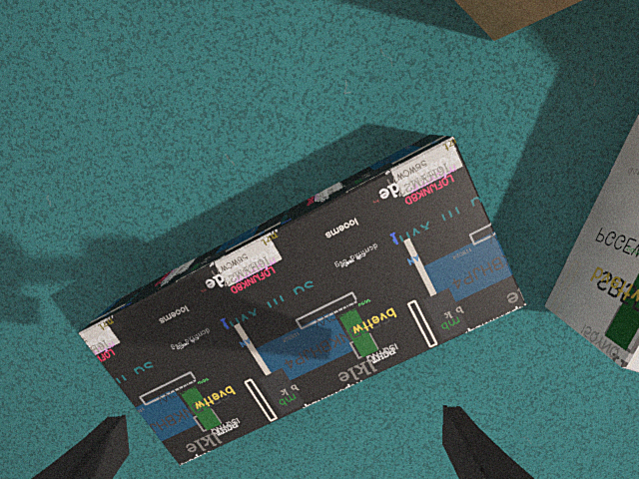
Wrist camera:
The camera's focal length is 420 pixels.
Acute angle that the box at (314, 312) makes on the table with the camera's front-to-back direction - 64°
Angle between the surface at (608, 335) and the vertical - 0°
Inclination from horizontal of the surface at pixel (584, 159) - 0°
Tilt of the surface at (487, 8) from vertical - 0°
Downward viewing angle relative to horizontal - 75°
